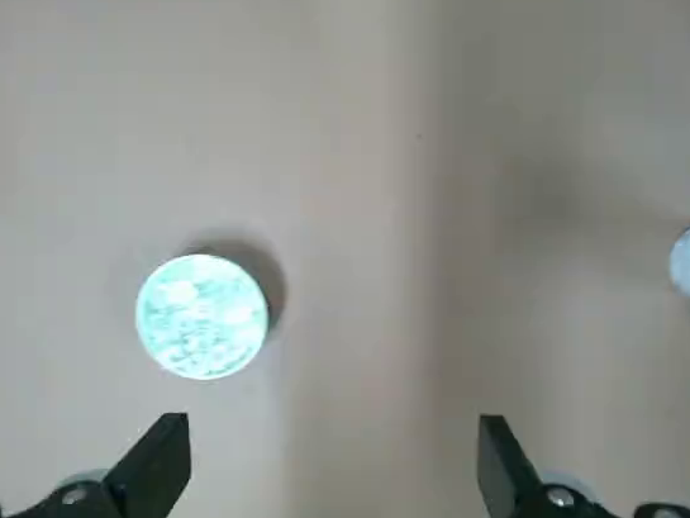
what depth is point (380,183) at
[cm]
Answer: 55.4 cm.
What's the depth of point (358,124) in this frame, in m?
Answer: Roughly 0.547 m from the viewpoint.
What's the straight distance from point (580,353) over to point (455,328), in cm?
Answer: Straight line: 15.4 cm.
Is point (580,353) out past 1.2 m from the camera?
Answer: no
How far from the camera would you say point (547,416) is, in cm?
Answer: I'd say 58.1 cm.
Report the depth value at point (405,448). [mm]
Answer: Roughly 590 mm from the viewpoint.
